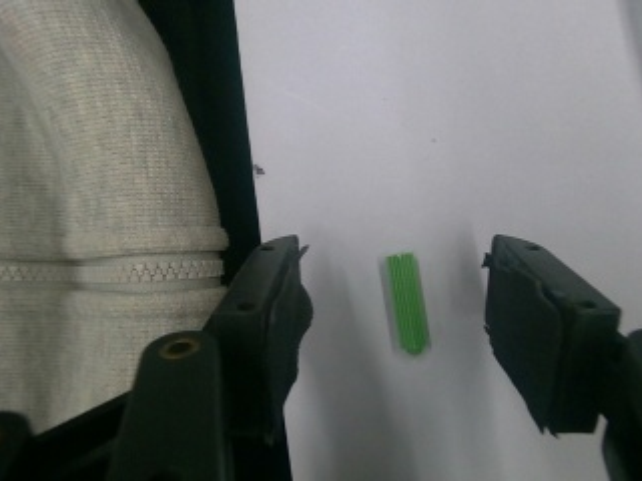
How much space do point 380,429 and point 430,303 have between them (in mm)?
35

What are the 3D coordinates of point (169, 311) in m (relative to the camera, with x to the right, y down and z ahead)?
(-0.048, 0.023, 0.144)

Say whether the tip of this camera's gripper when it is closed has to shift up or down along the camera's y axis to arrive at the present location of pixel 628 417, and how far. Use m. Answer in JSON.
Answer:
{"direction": "down", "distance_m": 0.018}

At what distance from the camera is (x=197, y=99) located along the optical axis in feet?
0.57

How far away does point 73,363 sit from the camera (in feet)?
0.51

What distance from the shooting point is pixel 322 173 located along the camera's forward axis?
0.12 m

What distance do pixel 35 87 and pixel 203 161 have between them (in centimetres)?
5.5

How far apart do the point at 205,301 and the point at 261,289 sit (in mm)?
79

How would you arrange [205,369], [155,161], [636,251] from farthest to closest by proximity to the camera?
[155,161], [636,251], [205,369]

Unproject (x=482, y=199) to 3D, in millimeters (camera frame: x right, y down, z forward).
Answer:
(43, -11, 112)

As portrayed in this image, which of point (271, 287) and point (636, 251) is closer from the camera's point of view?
point (271, 287)

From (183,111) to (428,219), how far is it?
0.319 ft

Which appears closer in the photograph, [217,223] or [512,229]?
[512,229]

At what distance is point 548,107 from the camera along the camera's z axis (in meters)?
0.11

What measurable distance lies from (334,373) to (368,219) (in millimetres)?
42

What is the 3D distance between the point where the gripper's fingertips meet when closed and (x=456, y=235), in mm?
19

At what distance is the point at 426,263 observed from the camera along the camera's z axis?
0.11 meters

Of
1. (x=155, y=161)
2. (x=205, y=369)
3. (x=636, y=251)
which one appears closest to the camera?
(x=205, y=369)

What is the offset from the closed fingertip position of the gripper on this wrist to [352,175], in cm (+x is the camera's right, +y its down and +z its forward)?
(-0.9, -2.4, 0.6)

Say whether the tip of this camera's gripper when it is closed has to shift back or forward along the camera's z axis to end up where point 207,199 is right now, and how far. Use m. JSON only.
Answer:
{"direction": "forward", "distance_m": 0.045}

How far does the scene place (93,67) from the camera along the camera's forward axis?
0.14 meters

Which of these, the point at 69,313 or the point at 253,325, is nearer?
the point at 253,325

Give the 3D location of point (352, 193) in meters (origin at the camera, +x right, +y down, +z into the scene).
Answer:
(0.009, -0.013, 0.117)

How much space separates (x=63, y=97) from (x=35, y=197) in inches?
1.79

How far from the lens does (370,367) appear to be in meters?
0.11

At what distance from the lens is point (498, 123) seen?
0.370ft

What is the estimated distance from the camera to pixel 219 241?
0.16m
